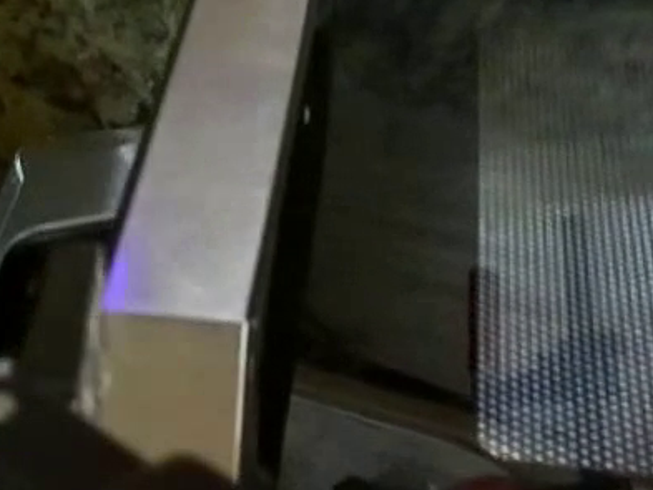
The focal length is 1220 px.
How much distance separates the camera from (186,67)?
9.22 inches

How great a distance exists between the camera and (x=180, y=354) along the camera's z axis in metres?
0.194

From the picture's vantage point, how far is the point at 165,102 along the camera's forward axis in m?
0.227

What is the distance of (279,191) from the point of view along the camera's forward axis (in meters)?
0.213

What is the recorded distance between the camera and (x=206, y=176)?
21.3cm

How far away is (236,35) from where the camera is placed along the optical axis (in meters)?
0.241
